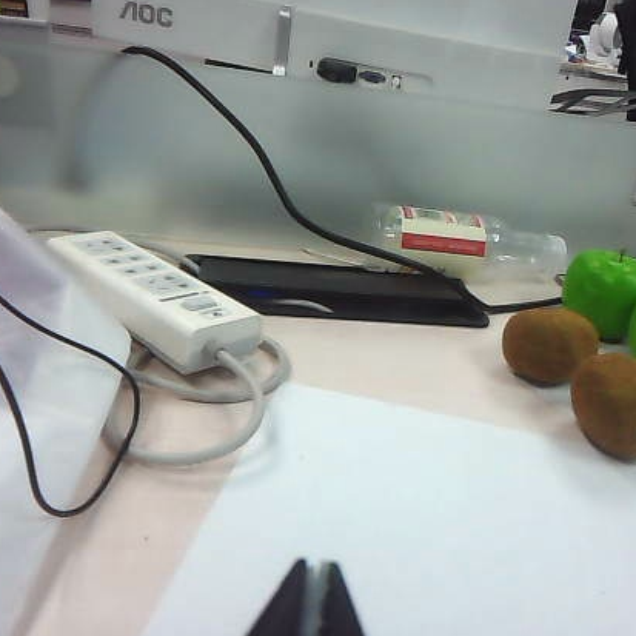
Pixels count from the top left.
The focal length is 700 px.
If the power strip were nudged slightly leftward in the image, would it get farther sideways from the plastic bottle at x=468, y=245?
yes
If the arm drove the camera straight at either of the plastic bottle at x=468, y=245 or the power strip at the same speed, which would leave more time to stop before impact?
the plastic bottle
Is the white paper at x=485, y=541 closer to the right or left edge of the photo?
right
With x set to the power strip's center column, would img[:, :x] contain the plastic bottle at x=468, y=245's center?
no
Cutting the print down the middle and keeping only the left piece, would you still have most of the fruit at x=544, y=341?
no
